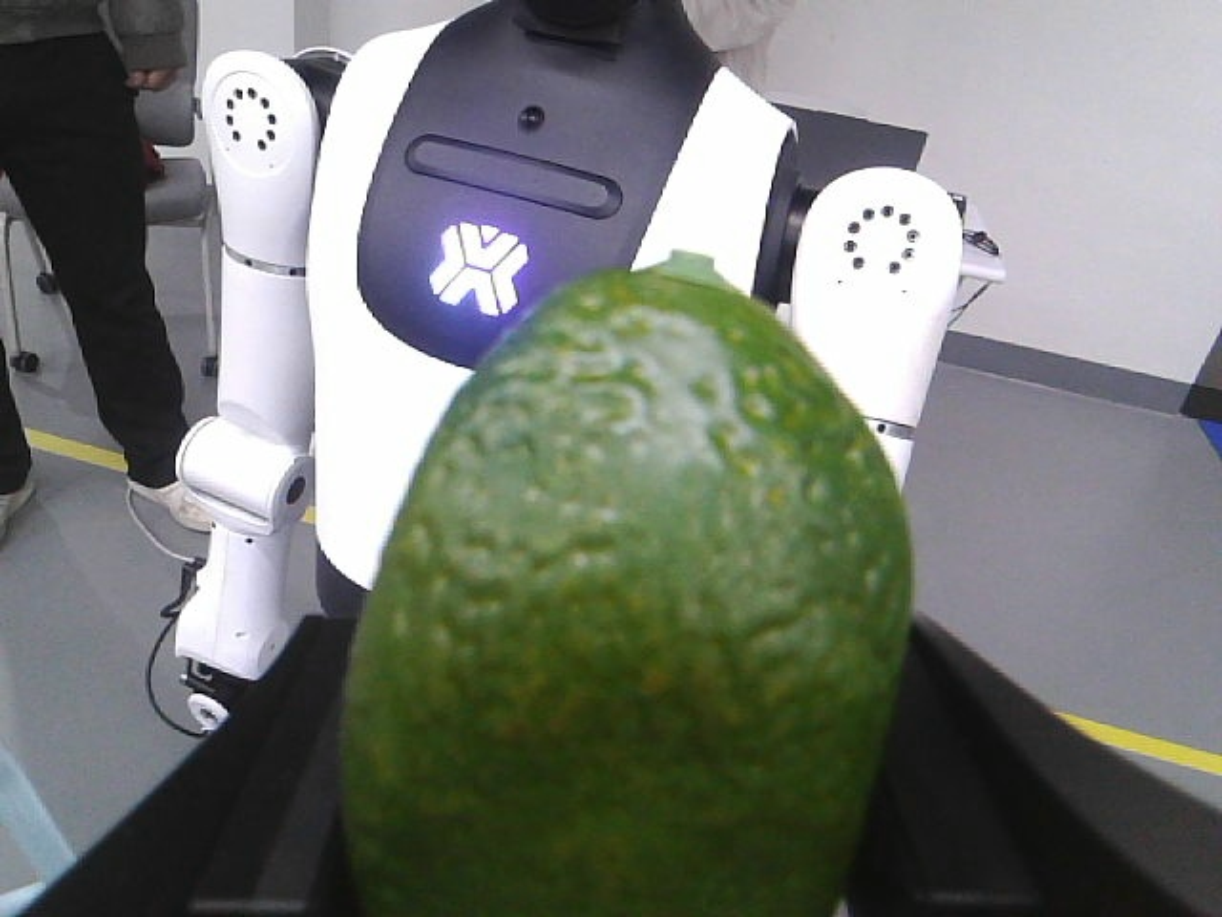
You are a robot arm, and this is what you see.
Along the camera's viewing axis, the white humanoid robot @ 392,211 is 56.5 cm out.
